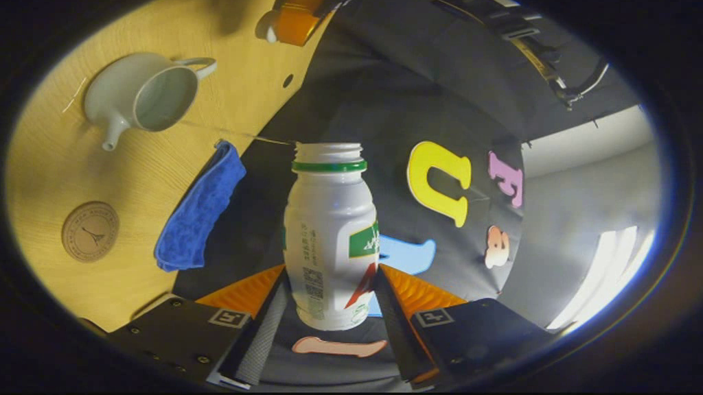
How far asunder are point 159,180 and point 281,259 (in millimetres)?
347

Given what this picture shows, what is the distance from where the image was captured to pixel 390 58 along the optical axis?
719 mm

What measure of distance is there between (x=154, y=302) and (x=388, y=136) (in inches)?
32.98

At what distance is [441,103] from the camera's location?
2.564 ft

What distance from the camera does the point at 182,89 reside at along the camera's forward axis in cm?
11.8

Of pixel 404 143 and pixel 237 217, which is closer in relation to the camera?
pixel 237 217

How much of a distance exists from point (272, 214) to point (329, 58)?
0.661 m

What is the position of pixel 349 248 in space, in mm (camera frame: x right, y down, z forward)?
(-1, 29, 110)

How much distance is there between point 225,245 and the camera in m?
0.440

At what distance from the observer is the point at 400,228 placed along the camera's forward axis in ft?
1.921

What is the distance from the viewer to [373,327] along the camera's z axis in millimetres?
449

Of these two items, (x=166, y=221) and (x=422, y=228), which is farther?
(x=422, y=228)

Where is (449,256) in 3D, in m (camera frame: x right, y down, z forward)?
(0.298, 0.193, 0.612)

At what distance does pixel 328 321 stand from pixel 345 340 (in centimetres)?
40.9

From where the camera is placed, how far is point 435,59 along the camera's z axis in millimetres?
743

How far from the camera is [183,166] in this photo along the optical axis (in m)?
0.244

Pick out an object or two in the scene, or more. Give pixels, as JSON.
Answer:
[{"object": "water bottle", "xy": [329, 231]}, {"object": "teapot", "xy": [141, 94]}, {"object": "coaster", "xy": [90, 231]}]

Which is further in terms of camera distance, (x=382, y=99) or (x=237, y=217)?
(x=382, y=99)
